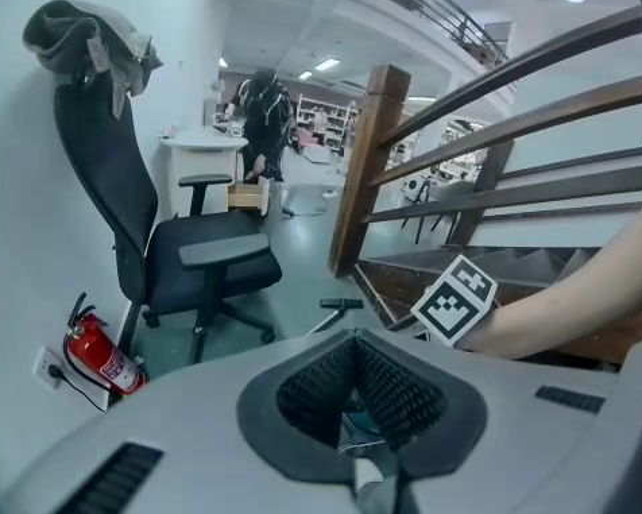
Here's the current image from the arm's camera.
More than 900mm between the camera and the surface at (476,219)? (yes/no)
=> Yes
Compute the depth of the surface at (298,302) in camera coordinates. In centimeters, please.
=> 125.7cm
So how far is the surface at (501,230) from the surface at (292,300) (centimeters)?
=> 194.4cm
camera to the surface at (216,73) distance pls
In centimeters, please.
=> 221.6cm
